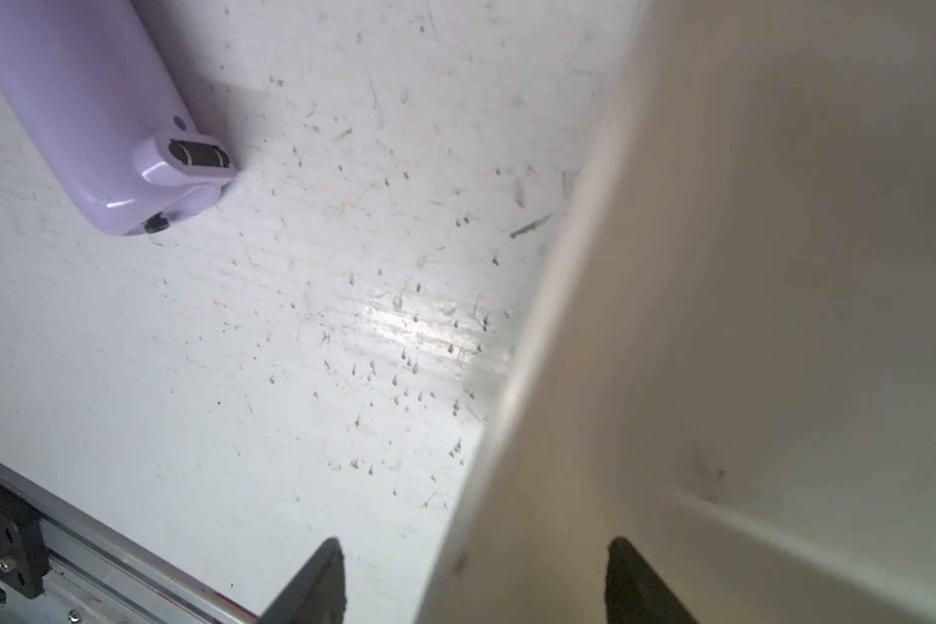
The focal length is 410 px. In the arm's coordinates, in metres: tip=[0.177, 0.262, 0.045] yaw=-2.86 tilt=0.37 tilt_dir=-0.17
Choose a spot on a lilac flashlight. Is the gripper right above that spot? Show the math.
Lilac flashlight: at (48, 18)
Going straight down, the gripper lands at: (518, 462)
Gap right in the image: about -0.109 m
Gap up in the image: about 0.112 m
Image right, in the arm's axes = (cos(yaw), sin(yaw)) = (cos(-2.86), sin(-2.86)) = (-0.961, -0.278)
Image up, in the arm's axes = (-sin(yaw), cos(yaw)) = (0.278, -0.961)
Move = gap right * image right + gap up * image up = -0.109 * (-0.961, -0.278) + 0.112 * (0.278, -0.961) = (0.136, -0.077) m
Goal = tip + move = (0.177, 0.262) + (0.136, -0.077) = (0.313, 0.185) m
Distance to move = sqrt(0.136^2 + (-0.077)^2) = 0.156 m
Lined up (within 0.02 m)? 0.156 >= 0.02, so no
